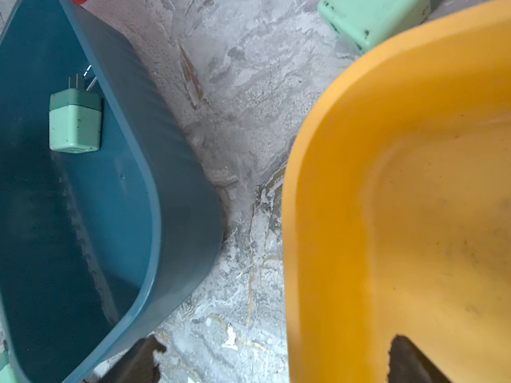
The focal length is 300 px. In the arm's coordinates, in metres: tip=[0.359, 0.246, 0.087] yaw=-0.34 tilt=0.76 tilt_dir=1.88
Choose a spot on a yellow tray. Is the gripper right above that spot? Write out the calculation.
Yellow tray: at (503, 197)
Spot straight below the gripper: (296, 345)
Error right in the picture ≈ 0.067 m
Error up in the picture ≈ 0.050 m
Picture right, in the arm's axes = (cos(yaw), sin(yaw)) = (cos(-0.34), sin(-0.34)) = (0.943, -0.333)
Picture up, in the arm's axes = (-sin(yaw), cos(yaw)) = (0.333, 0.943)
Move = error right * picture right + error up * picture up = 0.067 * (0.943, -0.333) + 0.050 * (0.333, 0.943) = (0.080, 0.025) m
New position = tip + move = (0.359, 0.246) + (0.080, 0.025) = (0.439, 0.271) m
Distance to move = sqrt(0.080^2 + 0.025^2) = 0.084 m
Lined up (within 0.02 m)? 0.084 >= 0.02, so no
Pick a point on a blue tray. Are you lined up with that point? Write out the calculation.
Blue tray: at (104, 224)
Spot straight below the gripper: (296, 345)
Error right in the picture ≈ -0.214 m
Error up in the picture ≈ 0.037 m
Picture right, in the arm's axes = (cos(yaw), sin(yaw)) = (cos(-0.34), sin(-0.34)) = (0.943, -0.333)
Picture up, in the arm's axes = (-sin(yaw), cos(yaw)) = (0.333, 0.943)
Move = error right * picture right + error up * picture up = -0.214 * (0.943, -0.333) + 0.037 * (0.333, 0.943) = (-0.189, 0.106) m
New position = tip + move = (0.359, 0.246) + (-0.189, 0.106) = (0.170, 0.352) m
Distance to move = sqrt((-0.189)^2 + 0.106^2) = 0.217 m
Lined up (within 0.02 m)? 0.217 >= 0.02, so no
